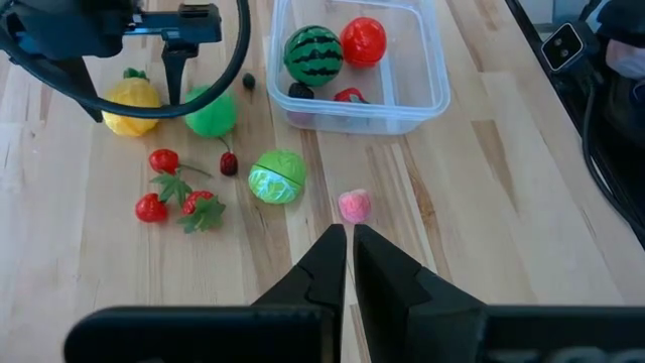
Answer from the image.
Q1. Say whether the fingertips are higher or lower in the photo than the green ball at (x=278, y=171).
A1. The fingertips are lower in the photo.

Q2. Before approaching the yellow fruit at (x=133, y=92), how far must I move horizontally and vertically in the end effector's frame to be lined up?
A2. Move the gripper 19.0 centimetres left and 3.3 centimetres up.

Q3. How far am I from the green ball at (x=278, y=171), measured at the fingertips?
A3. 18.5 centimetres in a straight line.

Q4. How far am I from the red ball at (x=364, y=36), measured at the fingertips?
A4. 30.0 centimetres in a straight line.

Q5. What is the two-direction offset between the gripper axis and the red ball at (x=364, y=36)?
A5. Aligning the claw with the red ball at (x=364, y=36) in the tool frame takes 3.1 centimetres right and 8.6 centimetres up.

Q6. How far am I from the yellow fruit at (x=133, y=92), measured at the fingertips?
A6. 29.1 centimetres in a straight line.

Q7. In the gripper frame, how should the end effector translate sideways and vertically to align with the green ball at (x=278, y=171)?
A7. To center the green ball at (x=278, y=171) on the tool axis, the gripper moves 5.1 centimetres left and 3.1 centimetres down.

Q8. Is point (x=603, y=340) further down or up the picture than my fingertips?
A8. Point (x=603, y=340) is further down in the picture.

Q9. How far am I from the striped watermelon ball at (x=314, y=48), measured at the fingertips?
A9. 26.9 centimetres in a straight line.

